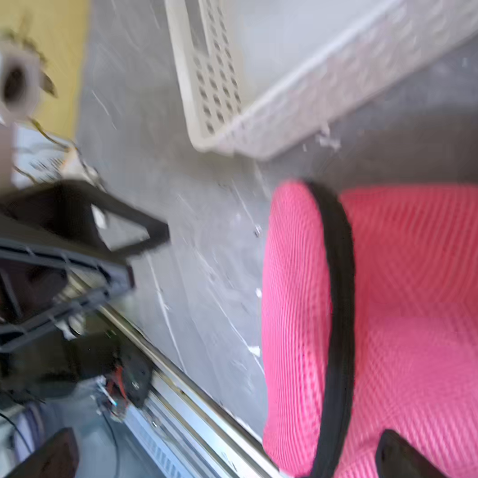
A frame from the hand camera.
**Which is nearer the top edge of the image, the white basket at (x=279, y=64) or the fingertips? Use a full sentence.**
The white basket at (x=279, y=64) is closer to the top edge than the fingertips.

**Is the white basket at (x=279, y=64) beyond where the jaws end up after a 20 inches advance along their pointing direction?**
no

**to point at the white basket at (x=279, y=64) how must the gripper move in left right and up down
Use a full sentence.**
To face the white basket at (x=279, y=64) head-on, the hand should translate 2.1 inches to the right and 4.9 inches up.

